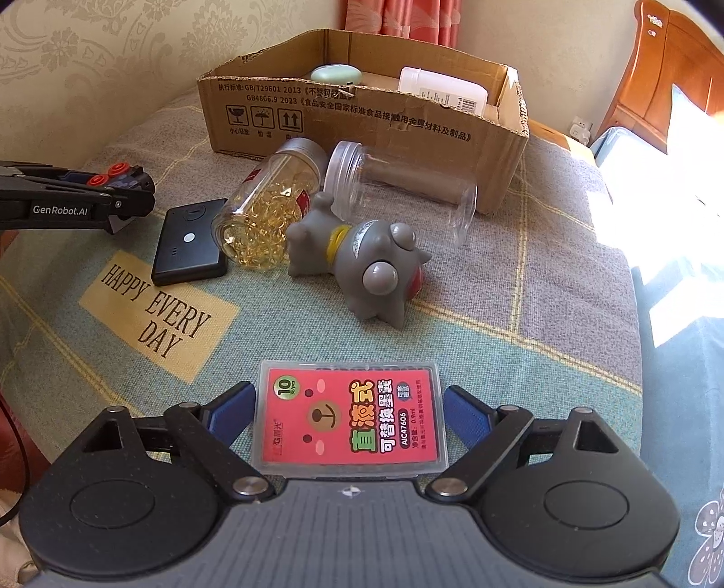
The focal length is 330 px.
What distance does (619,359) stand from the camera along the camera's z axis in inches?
7.08

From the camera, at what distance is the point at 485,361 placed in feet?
0.58

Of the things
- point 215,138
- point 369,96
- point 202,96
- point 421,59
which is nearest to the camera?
point 369,96

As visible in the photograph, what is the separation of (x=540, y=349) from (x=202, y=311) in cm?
20.3

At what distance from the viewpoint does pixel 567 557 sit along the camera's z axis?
32mm

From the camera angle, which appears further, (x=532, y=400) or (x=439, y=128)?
(x=439, y=128)

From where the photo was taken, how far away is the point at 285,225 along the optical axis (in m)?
0.19

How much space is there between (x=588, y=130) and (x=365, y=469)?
1.56 meters

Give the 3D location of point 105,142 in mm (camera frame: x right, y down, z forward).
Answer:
(-293, -202, 286)

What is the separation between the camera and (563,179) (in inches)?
11.47

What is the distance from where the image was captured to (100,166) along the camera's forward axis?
26.0 cm

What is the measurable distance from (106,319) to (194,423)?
6.01 inches

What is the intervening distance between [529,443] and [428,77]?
0.31 metres

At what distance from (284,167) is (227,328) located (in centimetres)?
10.1

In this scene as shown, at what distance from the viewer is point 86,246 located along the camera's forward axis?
20.8cm

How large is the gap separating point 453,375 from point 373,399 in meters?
0.05

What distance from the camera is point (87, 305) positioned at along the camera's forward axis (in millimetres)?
180

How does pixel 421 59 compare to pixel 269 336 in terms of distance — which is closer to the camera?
pixel 269 336

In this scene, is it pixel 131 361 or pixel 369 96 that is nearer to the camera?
pixel 131 361

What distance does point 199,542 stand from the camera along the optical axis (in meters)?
0.04

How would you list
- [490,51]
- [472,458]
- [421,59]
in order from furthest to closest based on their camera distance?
[490,51], [421,59], [472,458]

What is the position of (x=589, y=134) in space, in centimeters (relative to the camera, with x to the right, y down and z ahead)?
(99.6, -73.4, 99.5)

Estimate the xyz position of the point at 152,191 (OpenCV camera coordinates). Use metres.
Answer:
(-0.144, -0.087, 0.204)
